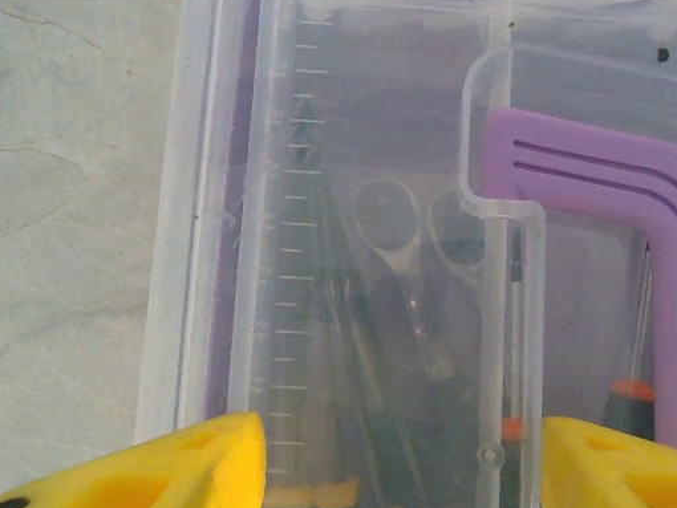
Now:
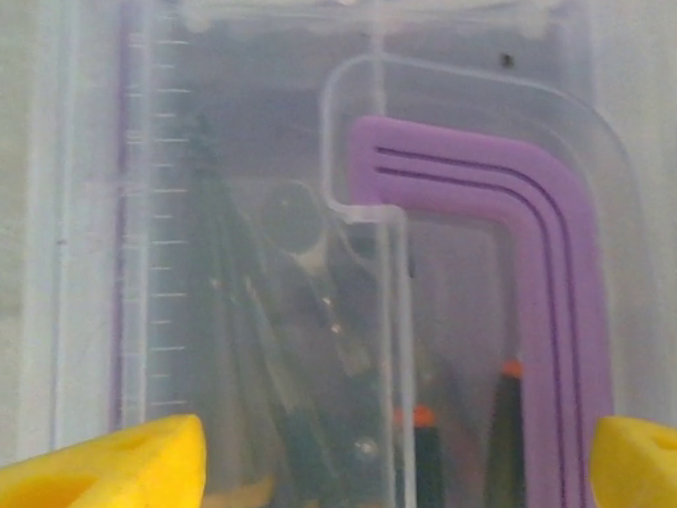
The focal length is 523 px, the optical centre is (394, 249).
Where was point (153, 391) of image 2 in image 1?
[255, 385]
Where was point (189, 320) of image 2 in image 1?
[295, 314]
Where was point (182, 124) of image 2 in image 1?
[299, 114]
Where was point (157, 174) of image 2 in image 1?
[271, 164]
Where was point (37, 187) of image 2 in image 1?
[156, 171]
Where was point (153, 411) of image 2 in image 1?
[254, 405]
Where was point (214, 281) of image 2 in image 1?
[322, 277]
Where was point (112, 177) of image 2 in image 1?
[227, 164]
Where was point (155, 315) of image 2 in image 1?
[262, 307]
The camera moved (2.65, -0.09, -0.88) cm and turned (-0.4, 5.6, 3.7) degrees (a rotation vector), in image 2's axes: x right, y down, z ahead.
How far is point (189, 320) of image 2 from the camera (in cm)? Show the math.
Match in image 1: (295, 314)
Lens distortion: small
With the camera's turn undone = (295, 314) rotated by (0.4, -5.6, -3.7) degrees = (245, 320)
Parallax in x = 245 - 189 = 56 px
Pixels from centre = 245 - 394 = -149 px
Depth = (focal length × move right - pixels from centre × move ahead) / parallax = (523 × 2.65 - (-149) × (-0.88)) / 56 = (1385.95 - 131.12) / 56 = 1254.83 / 56 = 22.4 cm
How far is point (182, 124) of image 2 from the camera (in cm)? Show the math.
Match in image 1: (299, 114)
Lens distortion: small
With the camera's turn undone = (299, 114) rotated by (0.4, -5.6, -3.7) degrees = (236, 115)
Parallax in x = 236 - 182 = 54 px
Pixels from centre = 236 - 394 = -158 px
Depth = (focal length × move right - pixels from centre × move ahead) / parallax = (523 × 2.65 - (-158) × (-0.88)) / 54 = (1385.95 - 139.04) / 54 = 1246.91 / 54 = 23.1 cm
